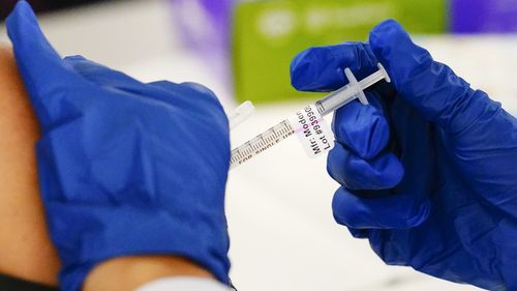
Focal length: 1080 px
**Estimate how far from the lens the syringe is. Answer in a sentence.**
The syringe sits 46.7 cm from the camera.

**I'm curious how wide the syringe is. Answer in a sentence.**
From the image, the width of the syringe is estimated at 2.0 cm.

